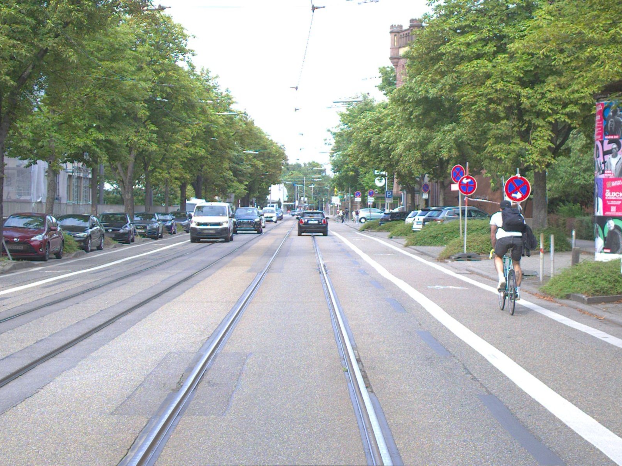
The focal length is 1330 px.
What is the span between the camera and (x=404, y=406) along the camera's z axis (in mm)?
10289

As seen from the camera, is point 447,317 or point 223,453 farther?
point 447,317

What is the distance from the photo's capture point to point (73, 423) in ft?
30.5

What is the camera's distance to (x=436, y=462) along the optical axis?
812cm

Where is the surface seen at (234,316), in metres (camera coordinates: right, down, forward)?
(-1.05, 1.16, 18.51)

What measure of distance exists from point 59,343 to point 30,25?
21194mm

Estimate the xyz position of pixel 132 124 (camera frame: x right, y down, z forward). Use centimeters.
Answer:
(-758, -459, 5658)

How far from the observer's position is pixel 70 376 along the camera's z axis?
1186cm

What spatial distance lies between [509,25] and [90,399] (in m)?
34.2

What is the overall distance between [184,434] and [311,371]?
147 inches

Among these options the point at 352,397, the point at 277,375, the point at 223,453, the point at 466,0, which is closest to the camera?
the point at 223,453

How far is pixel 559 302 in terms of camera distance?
2309cm

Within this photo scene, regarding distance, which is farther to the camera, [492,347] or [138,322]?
[138,322]

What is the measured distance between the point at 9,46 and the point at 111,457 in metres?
25.6

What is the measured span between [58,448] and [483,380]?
4728 millimetres

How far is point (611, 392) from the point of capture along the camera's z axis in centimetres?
1148

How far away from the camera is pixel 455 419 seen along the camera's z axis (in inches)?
382

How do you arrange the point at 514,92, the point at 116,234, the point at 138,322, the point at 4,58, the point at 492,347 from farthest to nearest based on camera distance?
the point at 116,234
the point at 514,92
the point at 4,58
the point at 138,322
the point at 492,347

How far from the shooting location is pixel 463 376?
12308 mm

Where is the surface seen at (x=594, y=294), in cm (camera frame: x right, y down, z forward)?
(480, 105, 2264)

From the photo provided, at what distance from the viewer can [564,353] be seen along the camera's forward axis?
14.5 metres

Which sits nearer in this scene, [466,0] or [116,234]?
[466,0]

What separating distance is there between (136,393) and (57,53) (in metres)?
27.5
